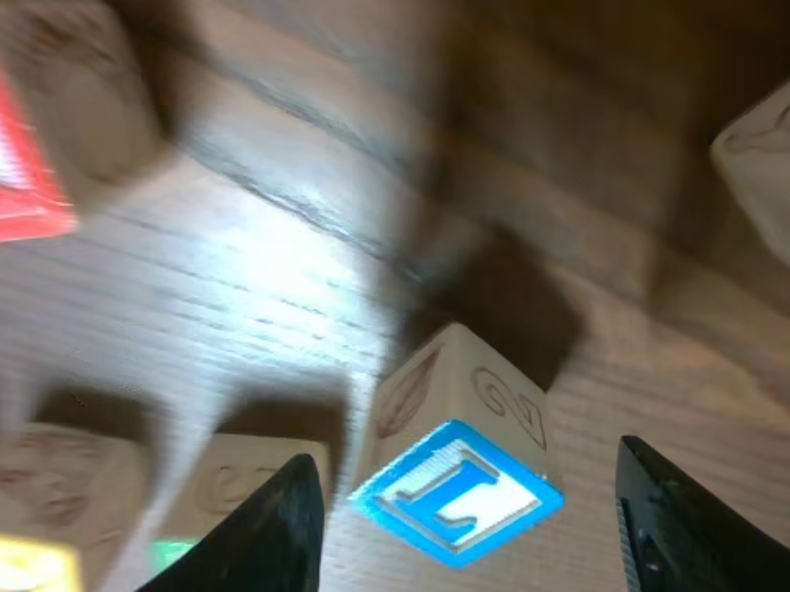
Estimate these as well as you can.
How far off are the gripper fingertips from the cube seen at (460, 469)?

0.4 centimeters.

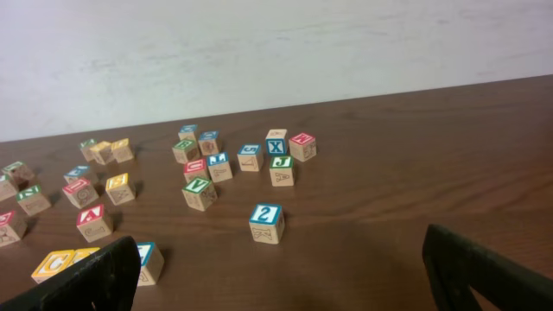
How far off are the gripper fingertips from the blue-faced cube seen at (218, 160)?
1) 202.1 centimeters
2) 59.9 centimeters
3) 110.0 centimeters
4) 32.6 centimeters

4

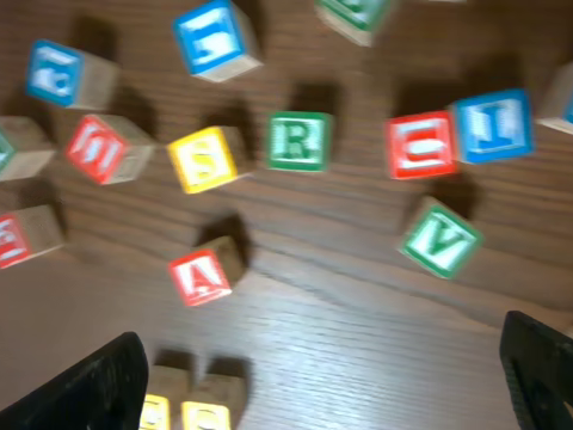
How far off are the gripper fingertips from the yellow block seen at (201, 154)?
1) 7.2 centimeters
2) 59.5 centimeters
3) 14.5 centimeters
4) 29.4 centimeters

3

